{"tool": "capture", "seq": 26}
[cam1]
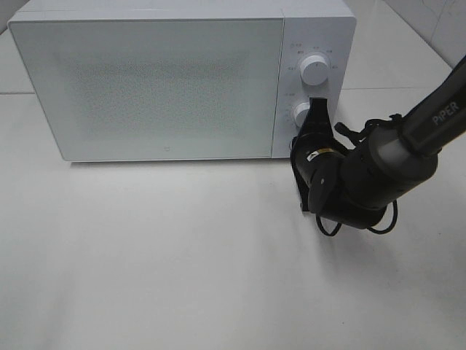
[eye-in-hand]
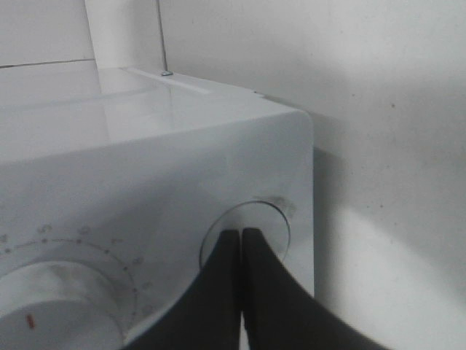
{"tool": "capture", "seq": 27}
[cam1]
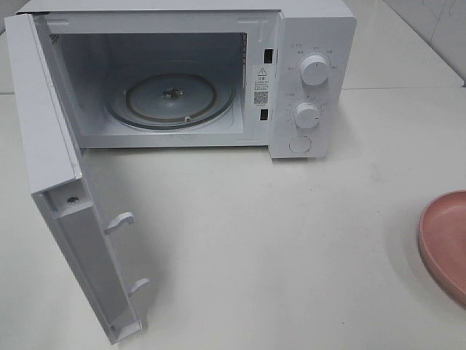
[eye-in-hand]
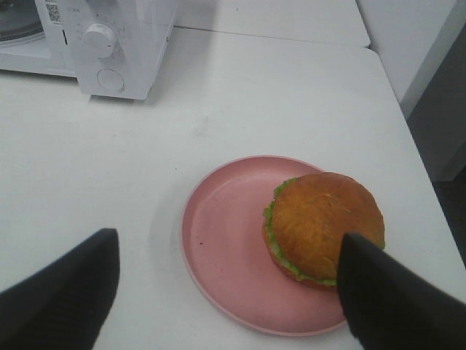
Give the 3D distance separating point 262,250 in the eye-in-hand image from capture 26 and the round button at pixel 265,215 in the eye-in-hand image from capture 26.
about 0.022 m
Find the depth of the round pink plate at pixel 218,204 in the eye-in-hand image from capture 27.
about 0.419 m
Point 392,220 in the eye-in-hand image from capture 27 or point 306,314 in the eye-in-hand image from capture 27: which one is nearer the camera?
point 306,314 in the eye-in-hand image from capture 27
